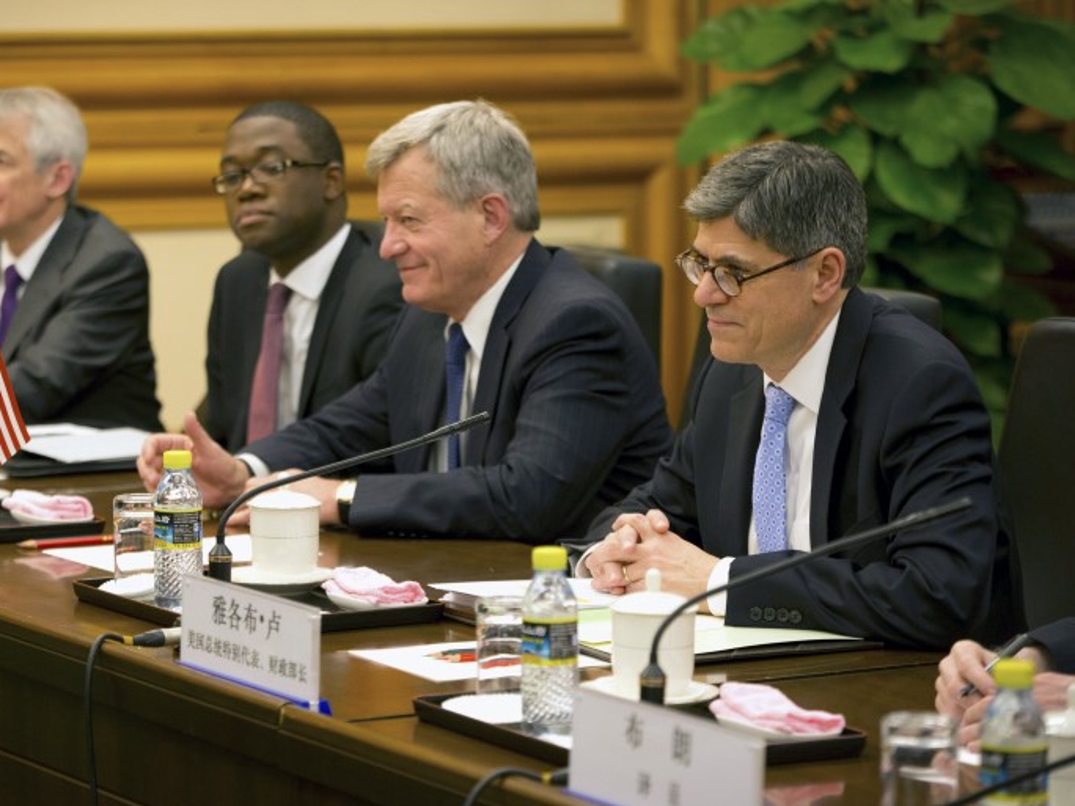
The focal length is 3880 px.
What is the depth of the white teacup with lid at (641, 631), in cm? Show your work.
Endpoints: (650, 569), (670, 700)
Real size ≈ 14.0 cm
Size in pixels = √((670 - 650)² + (700 - 569)²) = 133 px
Distance from the camera = focal length × real size / size in pixels = 3880 × 14.0 / 133 = 408.4 cm
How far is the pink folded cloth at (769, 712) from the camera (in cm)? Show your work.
Endpoints: (717, 695), (843, 730)
Real size ≈ 13.5 cm
Size in pixels = √((843 - 717)² + (730 - 695)²) = 131 px
Distance from the camera = focal length × real size / size in pixels = 3880 × 13.5 / 131 = 399.8 cm
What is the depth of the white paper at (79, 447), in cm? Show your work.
Endpoints: (23, 448), (146, 439)
Real size ≈ 27.1 cm
Size in pixels = √((146 - 23)² + (448 - 439)²) = 123 px
Distance from the camera = focal length × real size / size in pixels = 3880 × 27.1 / 123 = 854.9 cm
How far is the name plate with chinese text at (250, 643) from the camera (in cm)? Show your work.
Endpoints: (181, 617), (321, 661)
Real size ≈ 17.0 cm
Size in pixels = √((321 - 181)² + (661 - 617)²) = 147 px
Distance from the camera = focal length × real size / size in pixels = 3880 × 17.0 / 147 = 448.7 cm
